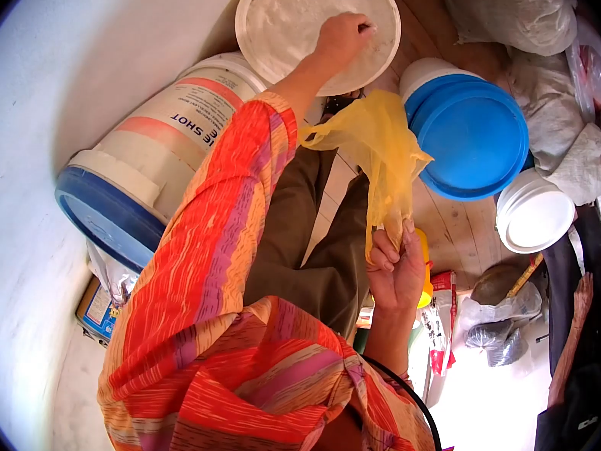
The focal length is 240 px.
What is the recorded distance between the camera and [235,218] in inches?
7.23

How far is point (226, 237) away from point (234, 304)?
0.051m

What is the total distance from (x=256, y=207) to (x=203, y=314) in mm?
114

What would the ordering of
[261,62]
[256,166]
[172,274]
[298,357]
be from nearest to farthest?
[172,274], [298,357], [256,166], [261,62]

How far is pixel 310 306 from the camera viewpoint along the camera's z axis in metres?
0.476

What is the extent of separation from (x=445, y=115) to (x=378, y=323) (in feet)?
1.315

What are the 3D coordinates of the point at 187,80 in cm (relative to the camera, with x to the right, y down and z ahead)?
(-21.7, -28.2, 35.1)

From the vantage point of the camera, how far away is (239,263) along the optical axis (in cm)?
17.8

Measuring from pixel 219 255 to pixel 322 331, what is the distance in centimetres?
13.0

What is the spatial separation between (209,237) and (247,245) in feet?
0.118

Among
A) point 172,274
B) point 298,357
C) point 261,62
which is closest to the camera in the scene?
point 172,274

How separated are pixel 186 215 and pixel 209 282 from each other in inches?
2.44

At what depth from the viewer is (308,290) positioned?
490 mm

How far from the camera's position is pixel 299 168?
0.620 m

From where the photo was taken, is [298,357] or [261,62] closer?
[298,357]

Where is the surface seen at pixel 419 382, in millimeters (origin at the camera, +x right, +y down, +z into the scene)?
(932, 1216, 1341)

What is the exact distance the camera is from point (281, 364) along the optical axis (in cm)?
16.8

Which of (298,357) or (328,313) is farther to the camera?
(328,313)

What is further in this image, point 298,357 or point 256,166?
point 256,166

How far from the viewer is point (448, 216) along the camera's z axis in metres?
1.013

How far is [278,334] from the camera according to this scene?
0.674 feet

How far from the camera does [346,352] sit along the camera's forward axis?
8.18 inches

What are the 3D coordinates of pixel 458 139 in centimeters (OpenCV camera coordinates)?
(34.1, -18.6, 39.5)
